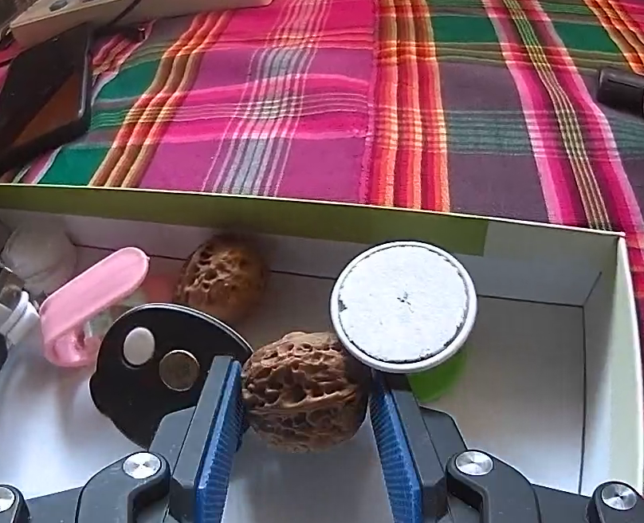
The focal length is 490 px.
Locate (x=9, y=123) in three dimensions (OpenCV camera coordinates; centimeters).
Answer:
(-19.0, -8.4, 24.7)

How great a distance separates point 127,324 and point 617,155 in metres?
0.193

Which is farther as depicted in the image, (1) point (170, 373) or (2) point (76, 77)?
(2) point (76, 77)

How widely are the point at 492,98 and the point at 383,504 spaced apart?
174mm

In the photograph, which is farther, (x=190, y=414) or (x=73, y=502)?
(x=190, y=414)

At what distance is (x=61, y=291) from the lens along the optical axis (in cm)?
14.1

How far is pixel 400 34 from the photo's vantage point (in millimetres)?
251

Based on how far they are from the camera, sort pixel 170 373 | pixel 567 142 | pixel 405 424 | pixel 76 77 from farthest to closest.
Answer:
1. pixel 76 77
2. pixel 567 142
3. pixel 170 373
4. pixel 405 424

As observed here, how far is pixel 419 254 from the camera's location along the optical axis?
4.66 inches

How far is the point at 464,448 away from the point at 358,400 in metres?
0.032

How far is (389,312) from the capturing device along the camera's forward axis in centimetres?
11.1

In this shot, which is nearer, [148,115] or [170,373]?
[170,373]

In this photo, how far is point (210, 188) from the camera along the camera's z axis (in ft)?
0.631

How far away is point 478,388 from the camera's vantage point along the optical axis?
128 mm

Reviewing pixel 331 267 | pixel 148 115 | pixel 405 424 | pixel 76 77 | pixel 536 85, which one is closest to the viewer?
pixel 405 424

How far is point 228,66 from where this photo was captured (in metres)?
0.247

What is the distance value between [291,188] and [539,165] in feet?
0.321

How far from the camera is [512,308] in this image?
140 millimetres

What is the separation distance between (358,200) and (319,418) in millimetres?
92

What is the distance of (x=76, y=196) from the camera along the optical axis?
155 millimetres

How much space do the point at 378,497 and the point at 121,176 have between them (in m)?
0.171

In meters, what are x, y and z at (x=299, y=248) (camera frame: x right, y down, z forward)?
(-0.007, -0.004, 0.145)

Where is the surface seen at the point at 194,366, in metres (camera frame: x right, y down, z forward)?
(-0.033, 0.028, 0.123)
